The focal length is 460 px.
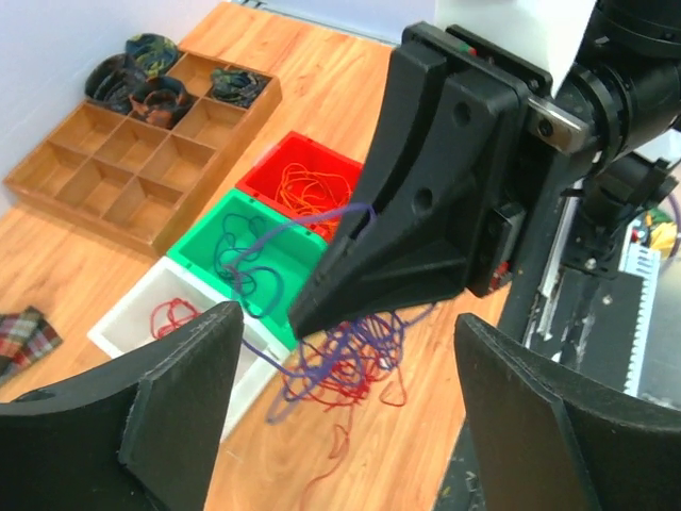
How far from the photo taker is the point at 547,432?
7.6 cm

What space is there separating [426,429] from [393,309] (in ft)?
1.149

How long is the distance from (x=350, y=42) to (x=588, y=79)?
748 mm

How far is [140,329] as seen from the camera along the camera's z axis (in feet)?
1.810

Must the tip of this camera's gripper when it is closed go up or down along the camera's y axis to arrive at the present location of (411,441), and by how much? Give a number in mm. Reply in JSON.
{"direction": "down", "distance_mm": 184}

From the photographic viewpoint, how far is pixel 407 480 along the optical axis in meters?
0.480

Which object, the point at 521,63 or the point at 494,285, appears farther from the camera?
the point at 494,285

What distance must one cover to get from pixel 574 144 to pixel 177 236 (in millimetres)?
574

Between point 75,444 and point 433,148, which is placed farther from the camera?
point 433,148

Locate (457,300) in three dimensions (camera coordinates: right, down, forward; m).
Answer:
(0.148, 0.058, 0.582)

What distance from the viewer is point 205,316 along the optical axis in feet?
0.425

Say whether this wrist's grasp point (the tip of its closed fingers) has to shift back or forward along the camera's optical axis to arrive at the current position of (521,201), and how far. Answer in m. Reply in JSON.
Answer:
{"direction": "forward", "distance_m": 0.029}

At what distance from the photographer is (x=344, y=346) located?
0.228m

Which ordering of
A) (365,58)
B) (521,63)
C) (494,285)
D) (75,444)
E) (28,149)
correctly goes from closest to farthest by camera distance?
(75,444) → (521,63) → (494,285) → (28,149) → (365,58)

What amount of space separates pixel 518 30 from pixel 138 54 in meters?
0.771

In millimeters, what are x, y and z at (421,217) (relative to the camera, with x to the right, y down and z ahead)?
(30, -14, 167)

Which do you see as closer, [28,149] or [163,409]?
[163,409]

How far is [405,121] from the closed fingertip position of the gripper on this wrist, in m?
0.075

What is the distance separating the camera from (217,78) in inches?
27.92

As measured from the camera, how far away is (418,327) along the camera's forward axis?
56.6 cm

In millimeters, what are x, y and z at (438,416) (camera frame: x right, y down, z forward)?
(111, 181, 511)

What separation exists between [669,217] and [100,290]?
0.770 m

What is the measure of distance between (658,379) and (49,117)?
895 mm

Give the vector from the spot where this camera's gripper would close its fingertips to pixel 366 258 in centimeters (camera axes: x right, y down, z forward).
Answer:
(0.8, -1.9, 3.0)

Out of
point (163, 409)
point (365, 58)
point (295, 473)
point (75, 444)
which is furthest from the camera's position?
point (365, 58)

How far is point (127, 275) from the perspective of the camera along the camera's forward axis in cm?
62.1

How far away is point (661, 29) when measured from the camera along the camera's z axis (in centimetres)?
16.8
